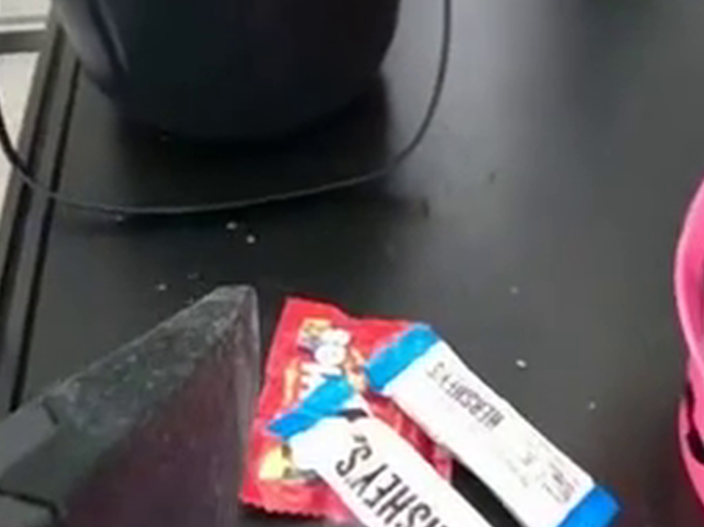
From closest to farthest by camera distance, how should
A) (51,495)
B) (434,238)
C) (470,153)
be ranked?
(51,495), (434,238), (470,153)

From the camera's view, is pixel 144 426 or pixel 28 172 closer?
pixel 144 426

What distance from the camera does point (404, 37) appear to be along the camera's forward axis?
1.510 feet

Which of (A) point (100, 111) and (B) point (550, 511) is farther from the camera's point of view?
(A) point (100, 111)

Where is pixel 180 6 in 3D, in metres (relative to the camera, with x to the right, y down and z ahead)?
(-0.062, -0.094, 0.324)

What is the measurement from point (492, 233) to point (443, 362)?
0.08 meters

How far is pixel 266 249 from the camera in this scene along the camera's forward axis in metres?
0.38

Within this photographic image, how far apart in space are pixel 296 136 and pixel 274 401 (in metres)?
0.14

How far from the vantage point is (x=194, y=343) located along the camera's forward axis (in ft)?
0.28

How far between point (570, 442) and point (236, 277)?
14.6cm

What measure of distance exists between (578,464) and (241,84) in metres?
0.19

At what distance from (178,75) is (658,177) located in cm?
21.4

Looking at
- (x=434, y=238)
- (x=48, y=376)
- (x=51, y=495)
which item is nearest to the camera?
(x=51, y=495)

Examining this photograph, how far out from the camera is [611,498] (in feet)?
0.99

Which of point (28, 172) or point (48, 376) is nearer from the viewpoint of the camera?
point (48, 376)

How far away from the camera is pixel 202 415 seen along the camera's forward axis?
0.08 metres

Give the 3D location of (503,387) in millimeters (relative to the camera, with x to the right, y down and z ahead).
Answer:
(57, 45, 334)

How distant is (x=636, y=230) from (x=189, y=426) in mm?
328

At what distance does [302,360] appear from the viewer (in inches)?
13.01

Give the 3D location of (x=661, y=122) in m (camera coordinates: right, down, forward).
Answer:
(0.148, -0.067, 0.415)

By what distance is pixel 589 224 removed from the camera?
0.38m

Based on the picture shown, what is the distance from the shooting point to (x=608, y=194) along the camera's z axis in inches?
15.33

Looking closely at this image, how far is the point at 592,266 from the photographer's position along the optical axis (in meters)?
0.37
